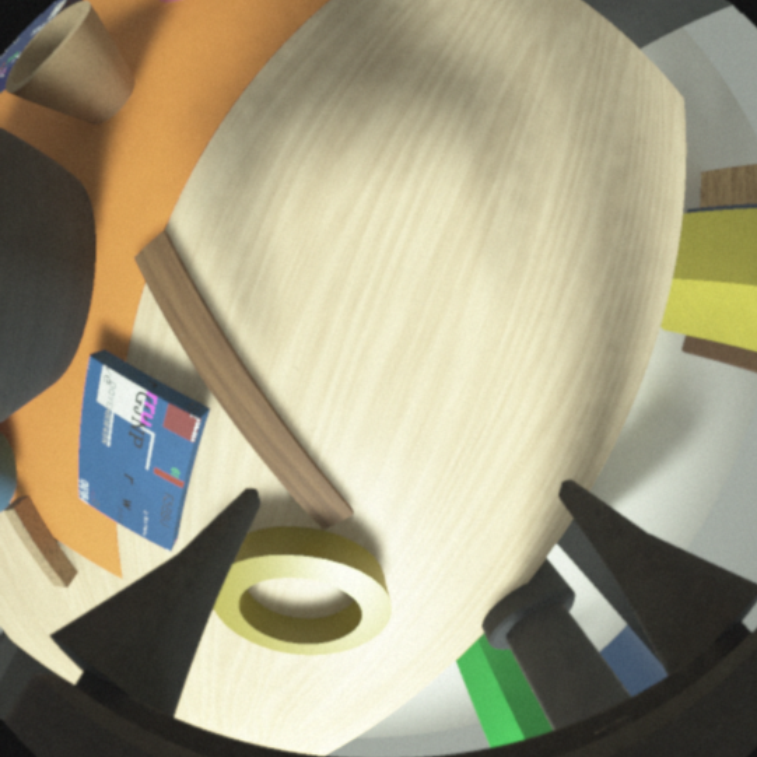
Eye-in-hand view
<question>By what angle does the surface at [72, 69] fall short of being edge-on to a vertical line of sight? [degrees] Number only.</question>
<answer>6</answer>
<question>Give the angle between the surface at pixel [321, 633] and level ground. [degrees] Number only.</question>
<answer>90</answer>
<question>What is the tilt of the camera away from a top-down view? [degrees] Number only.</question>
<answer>16</answer>
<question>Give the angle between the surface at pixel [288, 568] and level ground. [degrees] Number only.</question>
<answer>0</answer>
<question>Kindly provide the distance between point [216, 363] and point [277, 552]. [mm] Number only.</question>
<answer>97</answer>
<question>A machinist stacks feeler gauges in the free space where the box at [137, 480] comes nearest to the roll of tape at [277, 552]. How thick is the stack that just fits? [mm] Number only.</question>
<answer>29</answer>
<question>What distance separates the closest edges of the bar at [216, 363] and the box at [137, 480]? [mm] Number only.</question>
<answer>7</answer>
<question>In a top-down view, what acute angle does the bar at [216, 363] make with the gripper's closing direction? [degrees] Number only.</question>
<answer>60</answer>
